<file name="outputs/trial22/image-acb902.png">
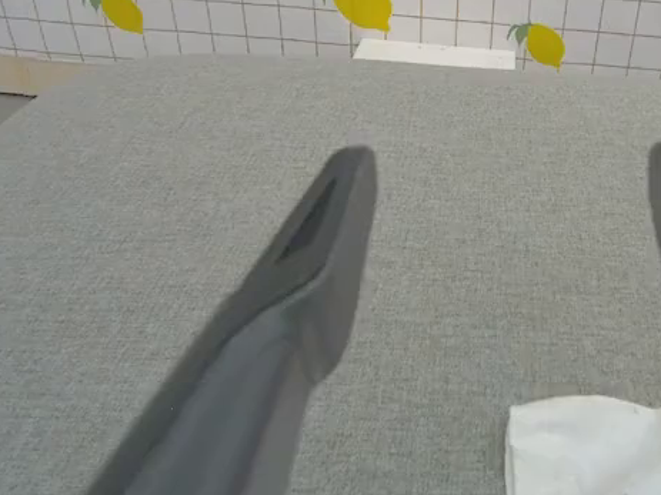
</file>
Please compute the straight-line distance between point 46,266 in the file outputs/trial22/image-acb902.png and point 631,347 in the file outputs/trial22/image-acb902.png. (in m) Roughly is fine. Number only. 0.23
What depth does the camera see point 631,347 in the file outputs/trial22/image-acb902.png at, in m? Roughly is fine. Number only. 0.24
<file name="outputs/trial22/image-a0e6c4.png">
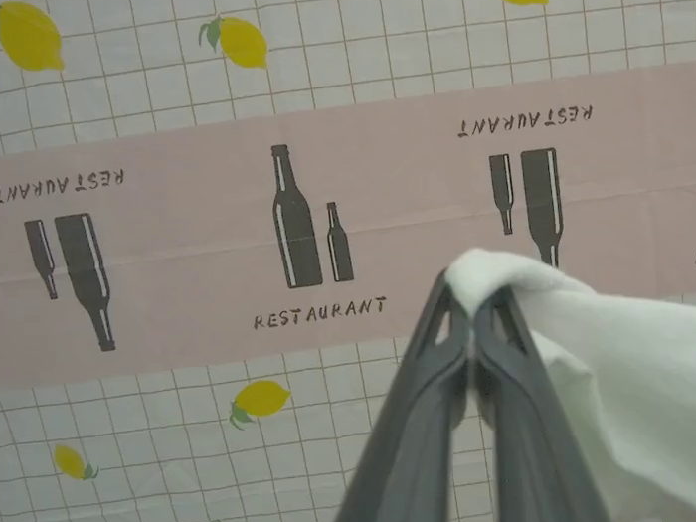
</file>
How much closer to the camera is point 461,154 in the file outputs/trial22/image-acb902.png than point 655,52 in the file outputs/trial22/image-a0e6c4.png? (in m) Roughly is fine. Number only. 0.19
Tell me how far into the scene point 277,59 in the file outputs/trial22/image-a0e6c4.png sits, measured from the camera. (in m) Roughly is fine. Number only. 0.61
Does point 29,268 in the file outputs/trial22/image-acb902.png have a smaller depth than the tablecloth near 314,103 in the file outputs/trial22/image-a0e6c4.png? Yes
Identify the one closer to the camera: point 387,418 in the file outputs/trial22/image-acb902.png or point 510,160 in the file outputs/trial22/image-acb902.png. point 387,418 in the file outputs/trial22/image-acb902.png
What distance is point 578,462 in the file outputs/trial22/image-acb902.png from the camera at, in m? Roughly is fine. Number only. 0.21
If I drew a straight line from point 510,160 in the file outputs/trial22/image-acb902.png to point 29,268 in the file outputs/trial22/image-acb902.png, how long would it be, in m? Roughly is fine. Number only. 0.21
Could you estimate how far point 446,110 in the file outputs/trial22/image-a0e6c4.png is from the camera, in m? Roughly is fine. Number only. 0.58
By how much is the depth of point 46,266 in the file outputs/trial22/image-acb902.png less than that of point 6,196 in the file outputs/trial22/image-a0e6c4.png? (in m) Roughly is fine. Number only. 0.37
